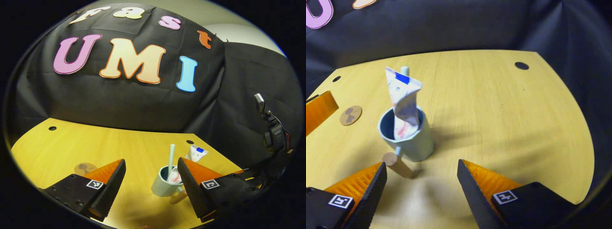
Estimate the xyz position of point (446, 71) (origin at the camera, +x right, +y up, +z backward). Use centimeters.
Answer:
(-3.8, 16.8, -46.9)

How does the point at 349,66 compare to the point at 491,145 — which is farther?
the point at 349,66

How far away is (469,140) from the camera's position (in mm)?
294

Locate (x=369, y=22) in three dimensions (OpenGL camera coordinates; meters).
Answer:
(-0.349, 0.458, -0.389)

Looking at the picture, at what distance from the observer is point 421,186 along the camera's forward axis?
223 mm

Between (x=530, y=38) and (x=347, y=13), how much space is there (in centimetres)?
85.6

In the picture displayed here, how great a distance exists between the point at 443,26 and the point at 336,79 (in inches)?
24.43

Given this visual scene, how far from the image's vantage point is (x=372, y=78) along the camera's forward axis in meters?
0.480

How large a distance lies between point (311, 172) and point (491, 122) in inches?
19.74

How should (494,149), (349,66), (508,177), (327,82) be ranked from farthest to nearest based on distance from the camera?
(349,66)
(327,82)
(494,149)
(508,177)

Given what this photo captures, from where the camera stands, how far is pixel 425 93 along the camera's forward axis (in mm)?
397

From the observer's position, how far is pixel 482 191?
0.096m

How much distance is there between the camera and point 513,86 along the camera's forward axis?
1.318ft

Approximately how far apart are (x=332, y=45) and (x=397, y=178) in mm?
753

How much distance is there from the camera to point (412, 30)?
0.469 metres

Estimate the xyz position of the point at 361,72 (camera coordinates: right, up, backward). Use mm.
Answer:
(-445, 223, -521)

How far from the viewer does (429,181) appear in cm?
23.0

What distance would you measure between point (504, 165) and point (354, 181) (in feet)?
0.819

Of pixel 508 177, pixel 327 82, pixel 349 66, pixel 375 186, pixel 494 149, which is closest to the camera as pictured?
pixel 375 186

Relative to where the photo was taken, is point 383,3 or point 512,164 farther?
point 383,3

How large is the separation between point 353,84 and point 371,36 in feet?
0.873

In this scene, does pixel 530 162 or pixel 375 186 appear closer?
pixel 375 186

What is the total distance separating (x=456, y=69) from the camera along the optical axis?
1.548 ft
